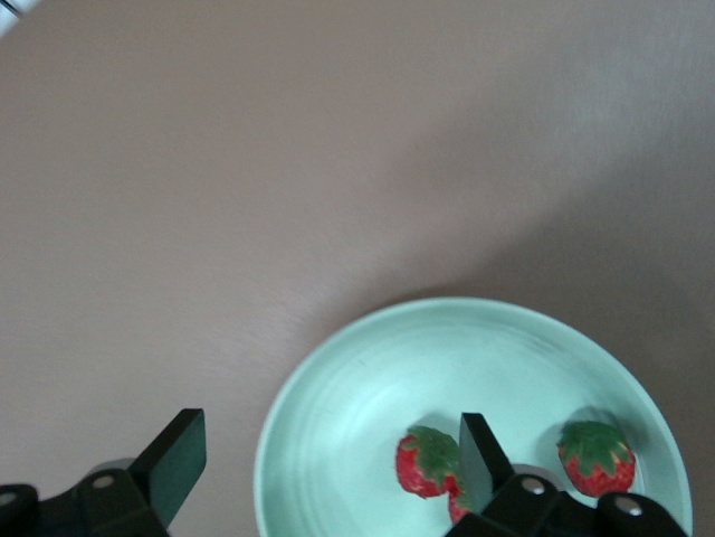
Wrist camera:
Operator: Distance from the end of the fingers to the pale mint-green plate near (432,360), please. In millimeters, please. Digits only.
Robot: 72
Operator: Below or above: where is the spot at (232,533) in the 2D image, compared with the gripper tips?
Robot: below
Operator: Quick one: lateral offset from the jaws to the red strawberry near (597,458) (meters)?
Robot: right by 0.113
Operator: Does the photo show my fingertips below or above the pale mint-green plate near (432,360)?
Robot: below
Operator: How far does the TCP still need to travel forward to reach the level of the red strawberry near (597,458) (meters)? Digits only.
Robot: 0.020
